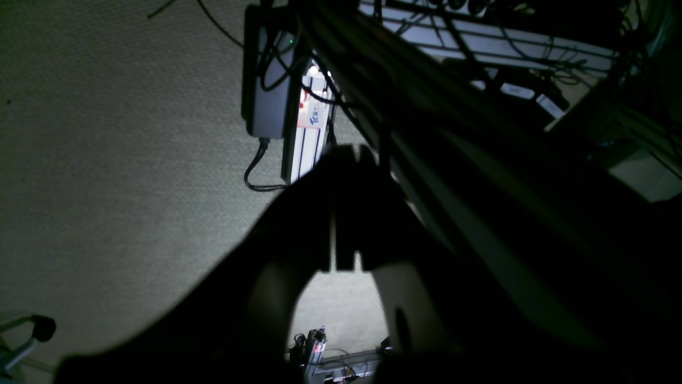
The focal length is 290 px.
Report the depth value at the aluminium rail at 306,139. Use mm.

About 592 millimeters.

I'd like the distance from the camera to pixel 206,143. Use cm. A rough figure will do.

Depth: 63 centimeters.

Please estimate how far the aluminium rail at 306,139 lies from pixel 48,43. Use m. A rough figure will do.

Somewhere around 0.44 meters.

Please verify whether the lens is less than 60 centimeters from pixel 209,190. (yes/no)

No

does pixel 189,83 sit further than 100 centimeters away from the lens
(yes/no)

No

